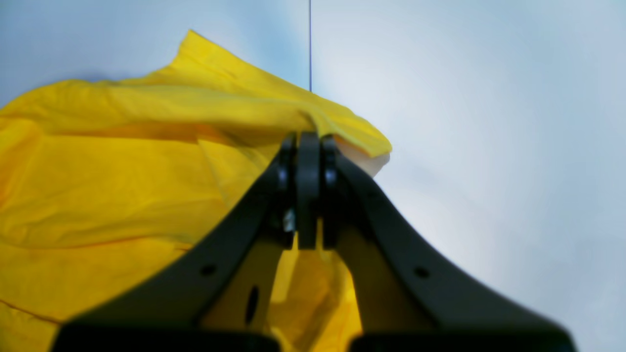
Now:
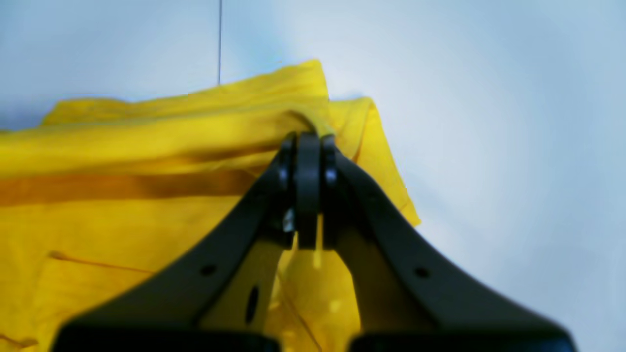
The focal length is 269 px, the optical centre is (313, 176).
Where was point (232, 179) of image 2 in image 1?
hidden
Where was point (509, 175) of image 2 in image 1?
[594, 178]
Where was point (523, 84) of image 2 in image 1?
[610, 88]
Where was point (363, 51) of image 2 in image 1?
[445, 61]
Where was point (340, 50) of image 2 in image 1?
[422, 62]
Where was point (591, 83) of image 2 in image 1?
out of view
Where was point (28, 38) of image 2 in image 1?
[143, 62]
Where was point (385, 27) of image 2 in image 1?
[467, 37]
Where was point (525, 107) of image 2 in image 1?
[611, 111]
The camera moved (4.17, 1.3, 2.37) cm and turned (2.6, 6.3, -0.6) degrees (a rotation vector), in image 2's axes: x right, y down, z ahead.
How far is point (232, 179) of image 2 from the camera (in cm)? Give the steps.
In image 1: hidden, so can't triangulate
Depth ≈ 17.4 cm
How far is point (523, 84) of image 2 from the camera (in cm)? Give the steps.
In image 1: (610, 88)
Lens distortion: too large to triangulate
Depth ≈ 18.3 cm
